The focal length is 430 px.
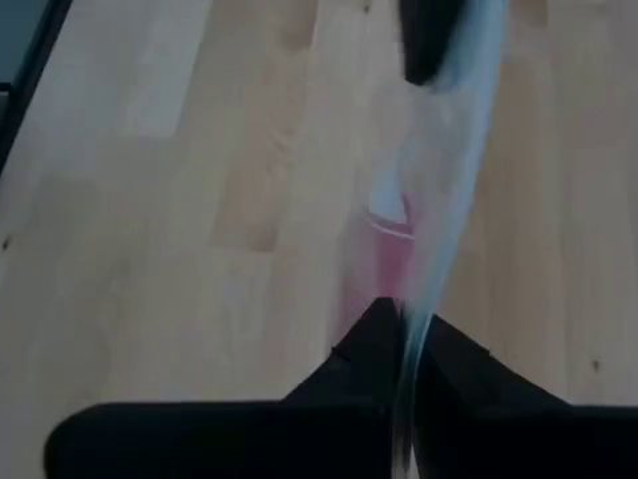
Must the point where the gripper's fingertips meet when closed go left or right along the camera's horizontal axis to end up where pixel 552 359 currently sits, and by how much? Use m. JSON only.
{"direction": "right", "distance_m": 0.107}

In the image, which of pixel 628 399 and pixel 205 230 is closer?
pixel 628 399

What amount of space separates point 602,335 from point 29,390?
32.5 cm

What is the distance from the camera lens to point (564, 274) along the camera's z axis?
238 mm

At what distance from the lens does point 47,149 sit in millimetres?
318

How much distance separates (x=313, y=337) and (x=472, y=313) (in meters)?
0.092

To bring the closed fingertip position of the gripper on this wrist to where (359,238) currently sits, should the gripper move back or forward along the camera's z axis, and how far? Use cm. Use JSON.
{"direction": "forward", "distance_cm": 15.6}

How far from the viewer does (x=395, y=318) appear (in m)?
0.090

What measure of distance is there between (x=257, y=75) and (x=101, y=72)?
12.0cm

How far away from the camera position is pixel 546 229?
0.816 ft

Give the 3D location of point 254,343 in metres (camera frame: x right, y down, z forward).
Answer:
(-0.036, 0.060, 0.250)

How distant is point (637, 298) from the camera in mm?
228

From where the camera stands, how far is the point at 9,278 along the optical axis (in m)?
0.287

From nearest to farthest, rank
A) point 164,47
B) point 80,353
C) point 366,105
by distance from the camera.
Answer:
point 80,353
point 366,105
point 164,47

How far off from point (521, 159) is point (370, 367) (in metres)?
0.244

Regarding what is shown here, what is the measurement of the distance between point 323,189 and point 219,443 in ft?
0.810

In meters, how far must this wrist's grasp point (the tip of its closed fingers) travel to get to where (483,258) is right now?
0.161

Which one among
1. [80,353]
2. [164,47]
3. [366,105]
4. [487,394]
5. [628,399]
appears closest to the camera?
[487,394]

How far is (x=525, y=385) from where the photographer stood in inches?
2.42

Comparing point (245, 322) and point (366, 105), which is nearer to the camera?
point (245, 322)

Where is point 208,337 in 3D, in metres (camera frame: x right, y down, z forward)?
(-0.064, 0.057, 0.255)

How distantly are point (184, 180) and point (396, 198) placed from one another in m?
0.141

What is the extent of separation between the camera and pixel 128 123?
0.317 m

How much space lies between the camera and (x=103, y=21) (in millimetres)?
355

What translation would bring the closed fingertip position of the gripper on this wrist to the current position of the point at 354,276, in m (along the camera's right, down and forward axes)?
(0.002, 0.003, 0.148)

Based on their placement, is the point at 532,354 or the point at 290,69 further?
the point at 290,69

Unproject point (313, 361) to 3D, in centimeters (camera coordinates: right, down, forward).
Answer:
(-0.3, 6.8, 24.2)
